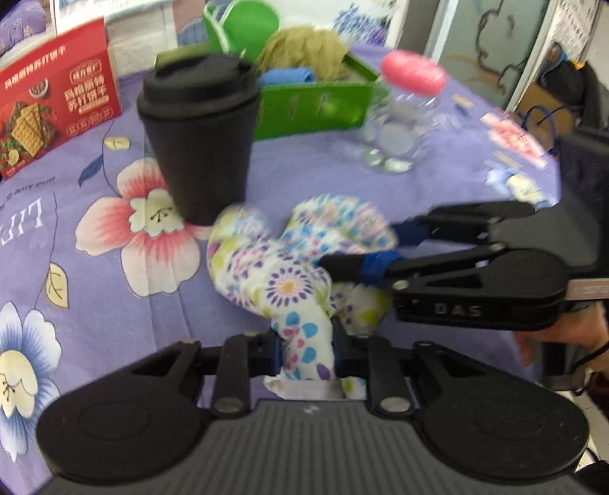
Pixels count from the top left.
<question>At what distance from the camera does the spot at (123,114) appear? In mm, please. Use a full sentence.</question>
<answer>From the lens, the spot at (123,114) is about 305 mm away.</answer>
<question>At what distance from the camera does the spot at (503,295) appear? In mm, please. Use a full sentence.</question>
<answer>From the lens, the spot at (503,295) is about 98 mm away.</answer>
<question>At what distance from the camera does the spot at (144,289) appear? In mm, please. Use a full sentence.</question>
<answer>From the lens, the spot at (144,289) is about 178 mm away.</answer>
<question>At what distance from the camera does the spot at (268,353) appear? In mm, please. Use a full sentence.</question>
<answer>From the lens, the spot at (268,353) is about 98 mm away.</answer>
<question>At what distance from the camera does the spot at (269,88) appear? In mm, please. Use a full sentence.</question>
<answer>From the lens, the spot at (269,88) is about 247 mm away.</answer>
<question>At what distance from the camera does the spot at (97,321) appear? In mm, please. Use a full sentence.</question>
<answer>From the lens, the spot at (97,321) is about 156 mm away.</answer>
